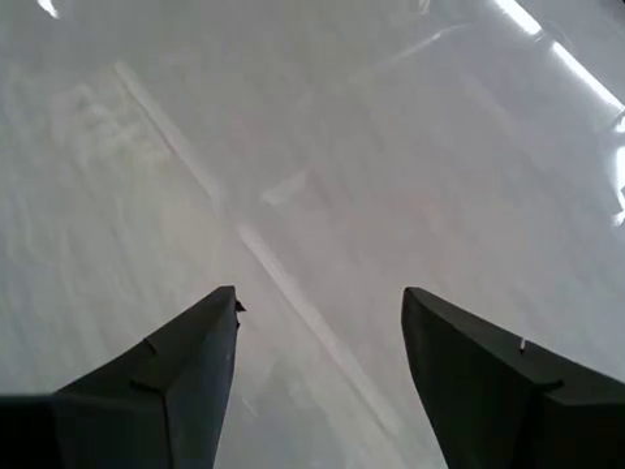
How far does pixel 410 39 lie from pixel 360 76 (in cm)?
5.3

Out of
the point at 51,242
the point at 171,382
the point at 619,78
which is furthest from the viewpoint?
the point at 619,78

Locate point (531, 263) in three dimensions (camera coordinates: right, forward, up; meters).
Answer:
(0.120, 0.241, -0.016)

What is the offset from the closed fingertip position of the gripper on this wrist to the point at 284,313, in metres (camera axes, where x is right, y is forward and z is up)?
(-0.016, 0.088, -0.018)

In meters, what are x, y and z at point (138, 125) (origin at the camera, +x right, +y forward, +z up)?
(-0.091, 0.215, 0.057)

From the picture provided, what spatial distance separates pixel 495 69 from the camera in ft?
0.965

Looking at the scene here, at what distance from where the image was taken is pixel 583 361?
22.6 cm

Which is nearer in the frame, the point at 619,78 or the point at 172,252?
the point at 172,252

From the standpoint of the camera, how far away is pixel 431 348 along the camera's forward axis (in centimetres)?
9.3

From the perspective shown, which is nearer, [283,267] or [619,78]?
[283,267]

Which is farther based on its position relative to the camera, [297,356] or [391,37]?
[391,37]

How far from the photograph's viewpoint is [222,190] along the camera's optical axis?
21.3 centimetres

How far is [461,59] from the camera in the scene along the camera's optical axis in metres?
0.290

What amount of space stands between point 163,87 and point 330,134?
0.096 m

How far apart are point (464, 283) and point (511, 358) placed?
16.4 centimetres

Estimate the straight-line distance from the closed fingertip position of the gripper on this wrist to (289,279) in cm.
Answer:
9.6

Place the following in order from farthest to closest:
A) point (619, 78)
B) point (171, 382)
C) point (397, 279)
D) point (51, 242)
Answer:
1. point (619, 78)
2. point (397, 279)
3. point (51, 242)
4. point (171, 382)

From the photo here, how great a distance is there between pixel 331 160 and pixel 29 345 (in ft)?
0.554

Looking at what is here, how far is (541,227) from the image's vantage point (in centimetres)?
25.2

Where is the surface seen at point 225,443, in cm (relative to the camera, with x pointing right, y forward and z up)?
(-3.6, 17.2, -8.6)

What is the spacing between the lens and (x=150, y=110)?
22.0 centimetres

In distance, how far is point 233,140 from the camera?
225mm

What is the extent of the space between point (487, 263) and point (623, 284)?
84mm

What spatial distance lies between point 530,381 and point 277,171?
6.98 inches

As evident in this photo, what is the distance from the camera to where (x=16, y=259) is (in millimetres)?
177

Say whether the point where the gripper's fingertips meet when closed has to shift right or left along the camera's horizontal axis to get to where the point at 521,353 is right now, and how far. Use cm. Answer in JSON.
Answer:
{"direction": "right", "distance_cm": 3.2}

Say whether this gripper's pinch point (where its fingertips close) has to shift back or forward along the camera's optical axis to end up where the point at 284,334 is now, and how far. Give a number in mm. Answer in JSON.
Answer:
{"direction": "forward", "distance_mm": 85}
